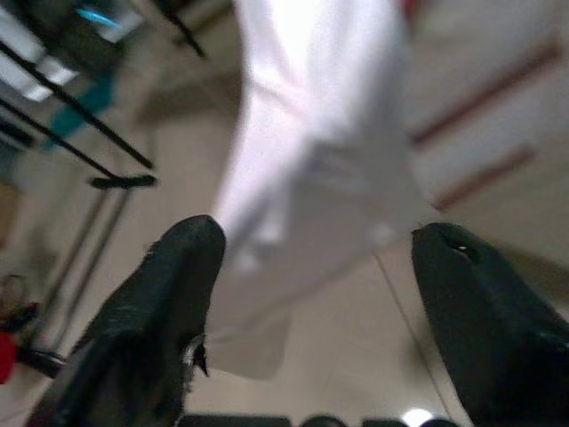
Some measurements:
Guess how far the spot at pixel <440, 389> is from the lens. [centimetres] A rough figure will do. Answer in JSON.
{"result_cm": 65}
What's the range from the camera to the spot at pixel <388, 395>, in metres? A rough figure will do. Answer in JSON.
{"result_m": 0.68}
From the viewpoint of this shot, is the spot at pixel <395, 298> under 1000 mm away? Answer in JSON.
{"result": true}
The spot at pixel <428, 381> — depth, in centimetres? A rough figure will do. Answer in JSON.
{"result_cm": 66}
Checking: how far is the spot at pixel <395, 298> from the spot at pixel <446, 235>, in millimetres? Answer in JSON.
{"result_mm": 714}
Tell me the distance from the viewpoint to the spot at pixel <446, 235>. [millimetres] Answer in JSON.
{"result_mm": 84}
